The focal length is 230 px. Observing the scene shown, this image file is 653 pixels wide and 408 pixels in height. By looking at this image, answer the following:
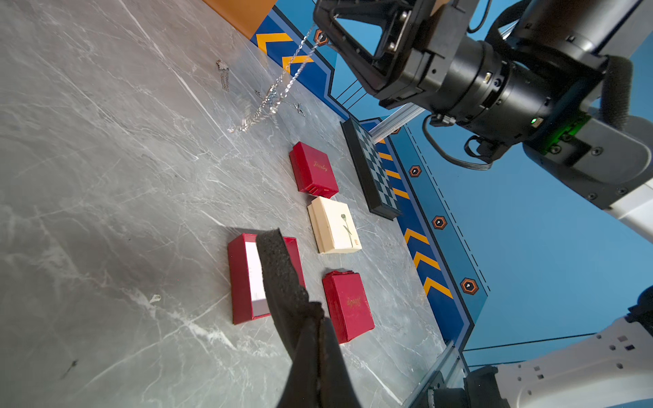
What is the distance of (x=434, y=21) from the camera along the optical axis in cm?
15.3

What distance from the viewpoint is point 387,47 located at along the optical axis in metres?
0.180

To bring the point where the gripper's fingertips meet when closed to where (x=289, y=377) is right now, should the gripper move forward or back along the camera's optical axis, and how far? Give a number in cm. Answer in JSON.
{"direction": "back", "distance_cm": 2.9}

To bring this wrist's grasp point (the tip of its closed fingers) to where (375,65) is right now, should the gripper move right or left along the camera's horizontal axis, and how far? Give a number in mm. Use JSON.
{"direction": "right", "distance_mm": 45}

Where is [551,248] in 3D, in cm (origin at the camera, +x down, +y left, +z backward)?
(11.7, -60.3, -59.3)

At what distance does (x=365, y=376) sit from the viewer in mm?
343

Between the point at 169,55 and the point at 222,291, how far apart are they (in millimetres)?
304

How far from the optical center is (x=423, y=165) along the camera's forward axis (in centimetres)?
84.4

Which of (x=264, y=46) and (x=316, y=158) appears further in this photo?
(x=264, y=46)

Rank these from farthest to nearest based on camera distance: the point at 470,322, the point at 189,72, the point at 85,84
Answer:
1. the point at 470,322
2. the point at 189,72
3. the point at 85,84

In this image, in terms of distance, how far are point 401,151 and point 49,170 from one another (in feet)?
3.012

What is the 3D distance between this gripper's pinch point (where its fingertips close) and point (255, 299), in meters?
0.149

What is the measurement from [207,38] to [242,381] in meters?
0.474

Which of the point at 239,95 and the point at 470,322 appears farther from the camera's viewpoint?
the point at 470,322

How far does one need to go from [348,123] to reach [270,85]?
0.311m

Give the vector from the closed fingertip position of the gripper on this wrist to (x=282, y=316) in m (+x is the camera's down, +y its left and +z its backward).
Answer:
(-0.004, 0.016, -0.003)

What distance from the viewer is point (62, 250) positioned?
161mm

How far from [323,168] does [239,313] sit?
0.281 m

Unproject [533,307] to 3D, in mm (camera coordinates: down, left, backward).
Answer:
(262, -555, -593)

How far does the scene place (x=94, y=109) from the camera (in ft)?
0.703

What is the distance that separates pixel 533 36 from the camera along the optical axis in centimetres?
16.6

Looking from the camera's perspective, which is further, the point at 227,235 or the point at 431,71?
the point at 227,235

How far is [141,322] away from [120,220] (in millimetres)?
81

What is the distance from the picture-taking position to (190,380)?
0.610 ft

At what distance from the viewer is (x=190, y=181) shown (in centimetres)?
25.9

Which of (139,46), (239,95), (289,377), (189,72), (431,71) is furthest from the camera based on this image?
(239,95)

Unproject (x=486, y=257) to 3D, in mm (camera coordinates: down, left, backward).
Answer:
(159, -495, -676)
